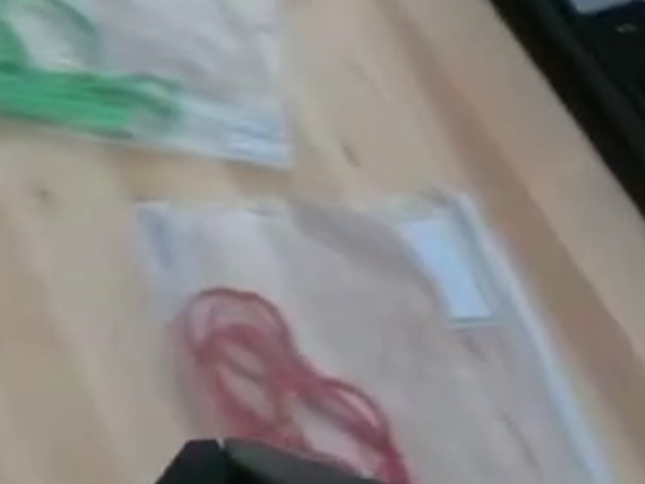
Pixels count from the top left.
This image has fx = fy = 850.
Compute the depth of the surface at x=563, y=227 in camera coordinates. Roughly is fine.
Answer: 39 centimeters.
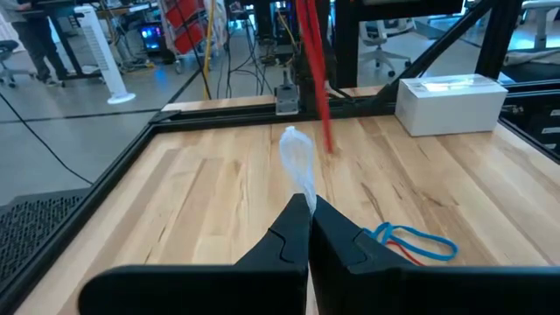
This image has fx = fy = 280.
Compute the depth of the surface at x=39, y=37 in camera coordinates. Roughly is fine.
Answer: 346 centimeters.
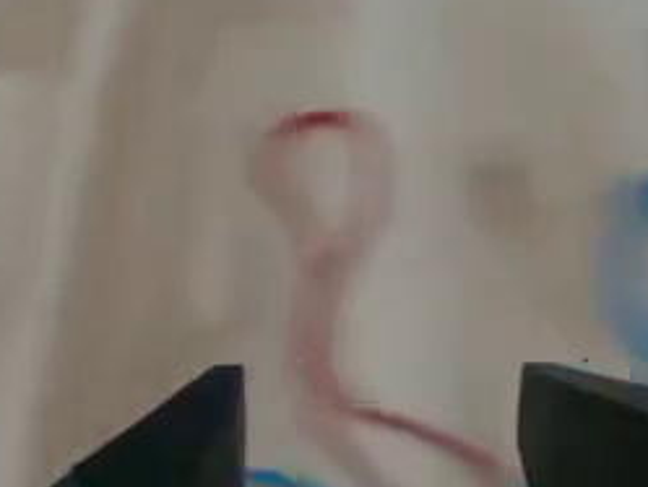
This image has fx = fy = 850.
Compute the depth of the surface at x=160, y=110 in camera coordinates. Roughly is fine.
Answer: 25 centimeters.
